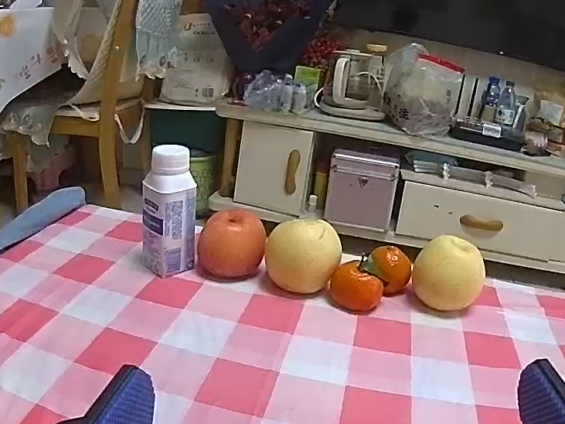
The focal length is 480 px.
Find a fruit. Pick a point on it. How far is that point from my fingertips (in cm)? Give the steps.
Where the fingertips would meet: pixel (343, 369), depth ≈ 12.9 cm
Fruit: pixel (450, 272), depth ≈ 48.5 cm
Ahead = object depth - fingertip depth = 48.5 - 12.9 = 35.6 cm
Right of the fingertips ≈ 11.3 cm
Down from the fingertips ≈ -0.1 cm
Distance = sqrt(ahead^2 + right^2 + down^2) = sqrt(35.6^2 + 11.3^2 + (-0.1)^2) = 37.4 cm
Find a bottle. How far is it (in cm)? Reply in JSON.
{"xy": [171, 185], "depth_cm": 45.6}
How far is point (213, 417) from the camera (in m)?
0.324
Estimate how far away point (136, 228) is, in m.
0.587
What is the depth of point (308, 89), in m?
1.509
